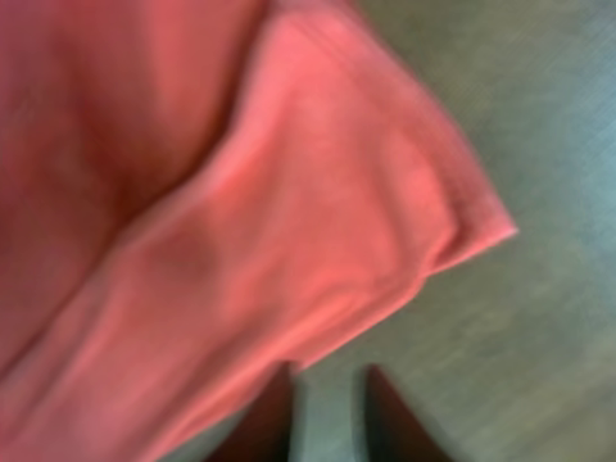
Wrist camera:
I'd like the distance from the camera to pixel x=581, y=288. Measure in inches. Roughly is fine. 8 inches
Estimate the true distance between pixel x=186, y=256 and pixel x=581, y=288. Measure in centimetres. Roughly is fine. 22 centimetres
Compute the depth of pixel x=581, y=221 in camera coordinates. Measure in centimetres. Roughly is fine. 19 centimetres
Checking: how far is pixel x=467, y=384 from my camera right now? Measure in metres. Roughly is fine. 0.23 metres
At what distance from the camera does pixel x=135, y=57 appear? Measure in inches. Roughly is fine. 9 inches
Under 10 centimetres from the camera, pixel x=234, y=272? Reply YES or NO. NO
